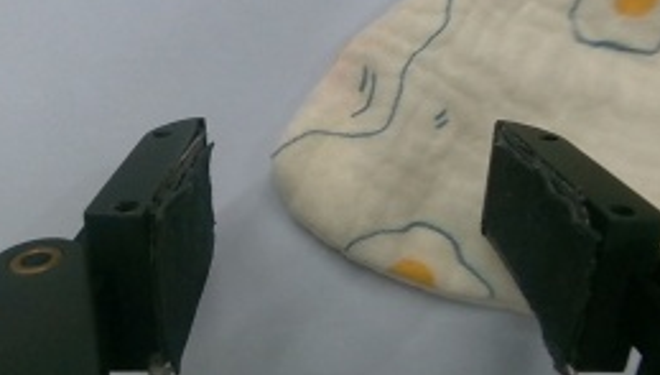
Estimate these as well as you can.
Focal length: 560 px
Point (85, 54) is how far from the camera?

about 5.5 in

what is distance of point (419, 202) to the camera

about 4.7 in

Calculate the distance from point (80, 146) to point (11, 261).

about 2.5 in

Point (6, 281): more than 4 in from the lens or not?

no

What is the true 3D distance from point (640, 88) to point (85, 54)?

about 5.4 in

